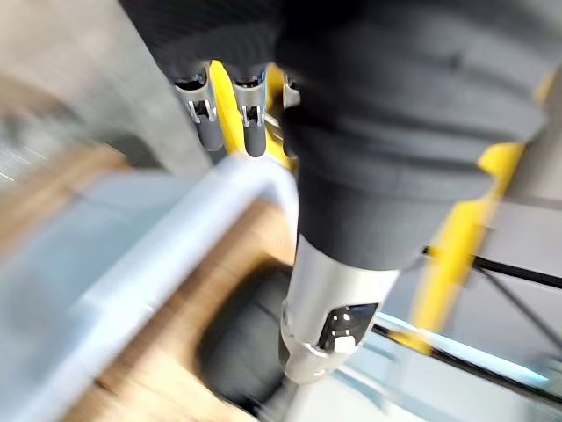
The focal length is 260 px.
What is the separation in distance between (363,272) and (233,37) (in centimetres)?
6.9

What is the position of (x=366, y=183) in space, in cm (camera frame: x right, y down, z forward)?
(1.6, -0.7, 5.6)

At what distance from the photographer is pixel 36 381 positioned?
166mm

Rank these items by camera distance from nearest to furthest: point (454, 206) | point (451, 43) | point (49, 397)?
point (451, 43) < point (454, 206) < point (49, 397)

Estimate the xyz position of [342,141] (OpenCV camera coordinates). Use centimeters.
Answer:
(1.1, -1.6, 5.4)

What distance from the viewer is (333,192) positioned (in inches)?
2.44

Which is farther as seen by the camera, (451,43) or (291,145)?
(291,145)

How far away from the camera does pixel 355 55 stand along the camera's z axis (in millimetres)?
45

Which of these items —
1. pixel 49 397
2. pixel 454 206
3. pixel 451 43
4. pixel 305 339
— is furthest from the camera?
pixel 49 397

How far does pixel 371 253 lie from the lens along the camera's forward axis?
6.8 centimetres

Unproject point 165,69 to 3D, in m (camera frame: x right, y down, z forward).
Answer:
(-0.049, -0.059, 0.105)

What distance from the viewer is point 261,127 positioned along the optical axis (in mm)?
170

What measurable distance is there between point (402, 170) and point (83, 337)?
226mm

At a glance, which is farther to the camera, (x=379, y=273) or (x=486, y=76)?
(x=379, y=273)

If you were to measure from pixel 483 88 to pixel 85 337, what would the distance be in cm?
24.2

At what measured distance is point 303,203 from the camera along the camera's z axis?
0.238 feet

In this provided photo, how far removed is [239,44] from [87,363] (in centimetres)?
21.7

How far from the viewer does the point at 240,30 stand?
0.061 meters

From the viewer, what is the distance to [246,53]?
7.1 centimetres

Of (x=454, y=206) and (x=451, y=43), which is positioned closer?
(x=451, y=43)

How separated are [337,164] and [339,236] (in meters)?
0.020

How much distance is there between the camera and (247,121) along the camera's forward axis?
0.546ft
